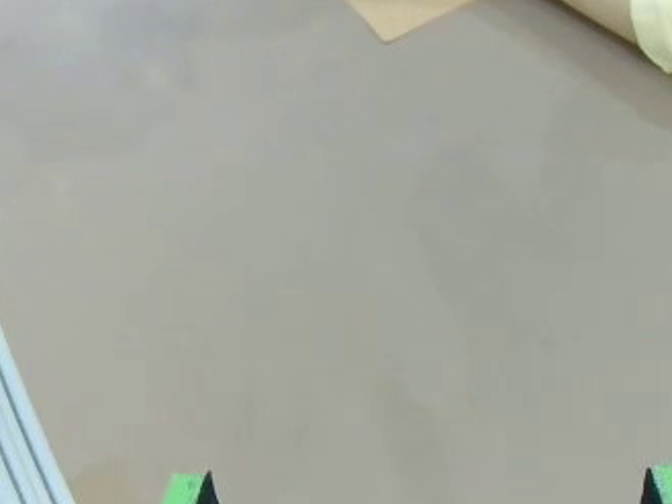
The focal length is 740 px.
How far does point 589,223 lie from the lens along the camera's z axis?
498mm

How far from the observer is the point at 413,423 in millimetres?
454

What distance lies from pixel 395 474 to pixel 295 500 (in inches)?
2.53

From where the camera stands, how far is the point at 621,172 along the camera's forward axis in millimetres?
513

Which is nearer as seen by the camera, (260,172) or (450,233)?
(450,233)

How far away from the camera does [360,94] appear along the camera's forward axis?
0.571 metres

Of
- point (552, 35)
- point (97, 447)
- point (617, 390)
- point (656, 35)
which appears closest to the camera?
point (617, 390)

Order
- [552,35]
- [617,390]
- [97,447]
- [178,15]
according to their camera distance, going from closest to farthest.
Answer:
1. [617,390]
2. [97,447]
3. [552,35]
4. [178,15]

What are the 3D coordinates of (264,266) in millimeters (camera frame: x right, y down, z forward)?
(-50, 10, 516)

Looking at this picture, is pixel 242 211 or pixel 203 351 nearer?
pixel 203 351

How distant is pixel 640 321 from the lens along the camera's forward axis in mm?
461

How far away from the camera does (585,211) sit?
0.503 meters

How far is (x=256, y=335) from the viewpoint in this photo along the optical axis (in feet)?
1.621

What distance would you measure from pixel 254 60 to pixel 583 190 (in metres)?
0.285

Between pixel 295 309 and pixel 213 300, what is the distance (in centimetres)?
5.9

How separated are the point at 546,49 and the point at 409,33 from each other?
0.113 metres

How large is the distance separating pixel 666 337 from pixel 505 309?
0.362 feet

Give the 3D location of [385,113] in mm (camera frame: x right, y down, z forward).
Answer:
(36, -106, 559)

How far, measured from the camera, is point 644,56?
1.830 ft

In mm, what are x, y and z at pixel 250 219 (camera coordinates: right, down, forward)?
(-62, -23, 533)

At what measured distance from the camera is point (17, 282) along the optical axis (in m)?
0.539

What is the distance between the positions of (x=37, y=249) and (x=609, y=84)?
18.23 inches

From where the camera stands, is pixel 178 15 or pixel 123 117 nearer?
pixel 123 117
